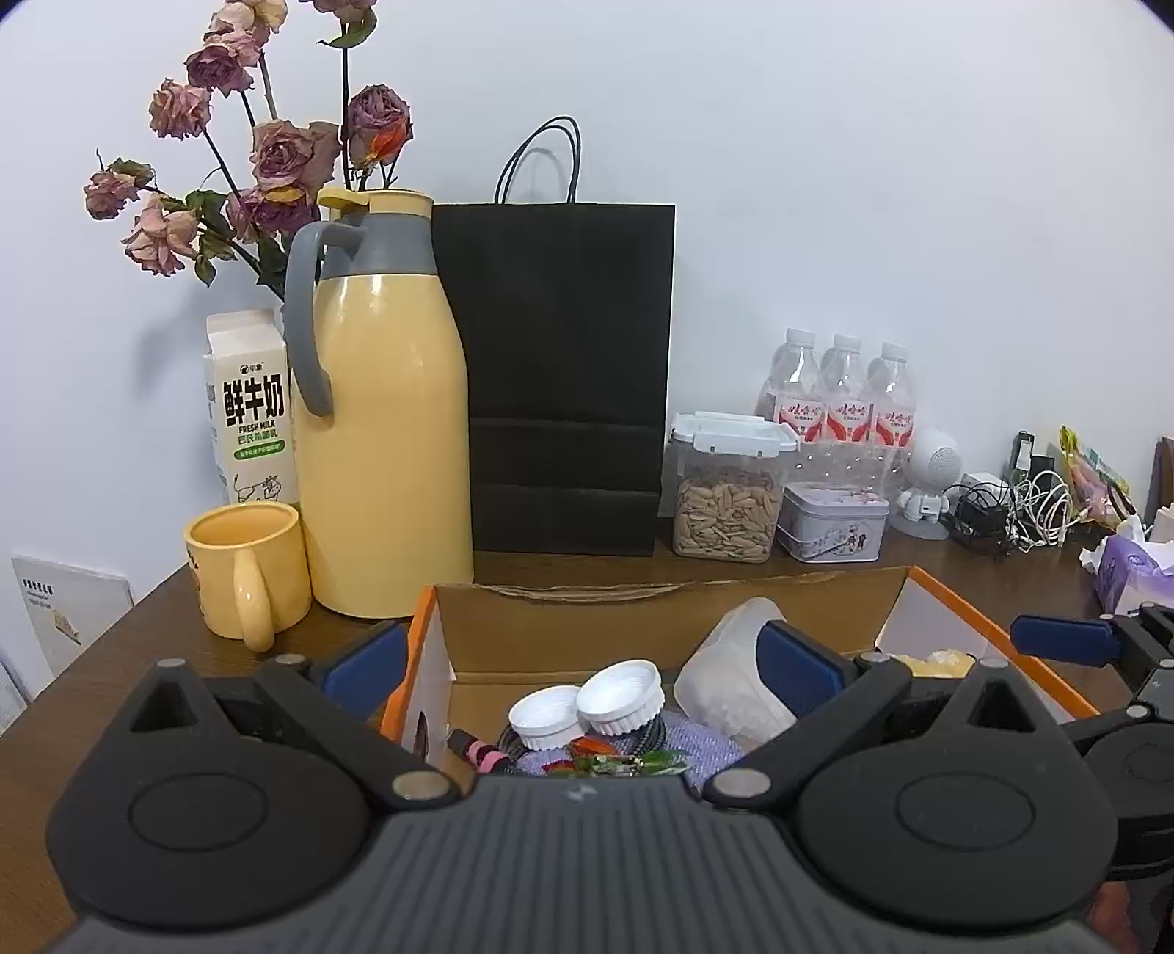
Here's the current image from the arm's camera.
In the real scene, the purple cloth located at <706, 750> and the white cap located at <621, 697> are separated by 2 in, point to point.
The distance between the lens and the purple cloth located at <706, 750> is 9 in.
